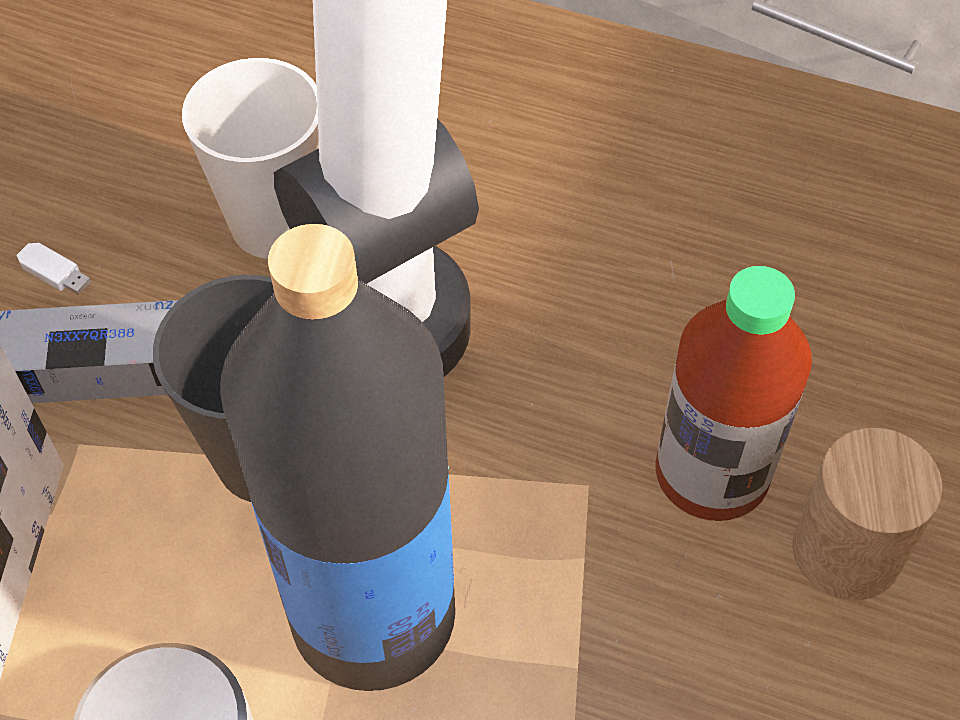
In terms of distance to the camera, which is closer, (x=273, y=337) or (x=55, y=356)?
(x=273, y=337)

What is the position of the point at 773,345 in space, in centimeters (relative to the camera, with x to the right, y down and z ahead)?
(13.9, -0.7, 66.9)

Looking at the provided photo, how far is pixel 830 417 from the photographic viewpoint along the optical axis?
81.9 cm

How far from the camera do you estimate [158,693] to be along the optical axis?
2.275 feet

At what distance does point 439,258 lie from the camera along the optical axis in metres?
0.839

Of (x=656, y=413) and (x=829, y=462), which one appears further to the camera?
(x=656, y=413)

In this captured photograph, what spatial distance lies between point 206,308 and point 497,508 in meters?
0.194

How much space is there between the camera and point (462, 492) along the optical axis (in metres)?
0.792

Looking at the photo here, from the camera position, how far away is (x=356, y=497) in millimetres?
552

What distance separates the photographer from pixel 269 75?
0.837 meters

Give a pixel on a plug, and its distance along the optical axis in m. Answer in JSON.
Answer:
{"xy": [52, 268], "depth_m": 0.869}

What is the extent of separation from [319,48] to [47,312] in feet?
0.950

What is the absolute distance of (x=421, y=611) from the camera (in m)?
0.672

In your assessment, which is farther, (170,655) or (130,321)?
(130,321)

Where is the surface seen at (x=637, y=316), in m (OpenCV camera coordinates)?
(0.095, -0.026, 0.858)

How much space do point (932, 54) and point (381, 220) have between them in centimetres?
76.7

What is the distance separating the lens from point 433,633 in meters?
0.707

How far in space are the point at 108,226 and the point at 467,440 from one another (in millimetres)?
277
